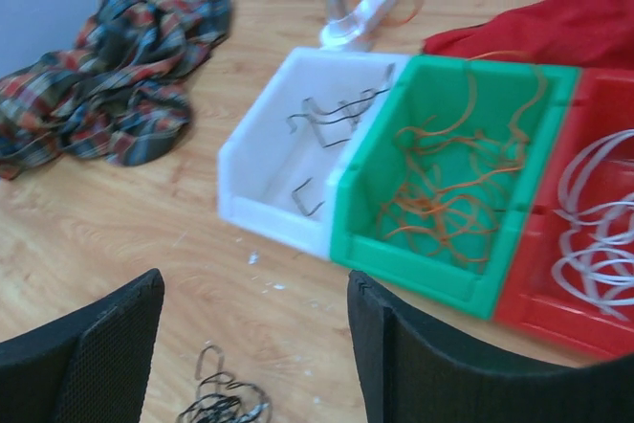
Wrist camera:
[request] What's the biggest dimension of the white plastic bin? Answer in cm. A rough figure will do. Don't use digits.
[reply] eighteen centimetres
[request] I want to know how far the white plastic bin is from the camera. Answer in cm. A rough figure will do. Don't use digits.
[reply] forty-two centimetres
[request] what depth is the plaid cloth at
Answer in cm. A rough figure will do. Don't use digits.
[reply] fifty-three centimetres
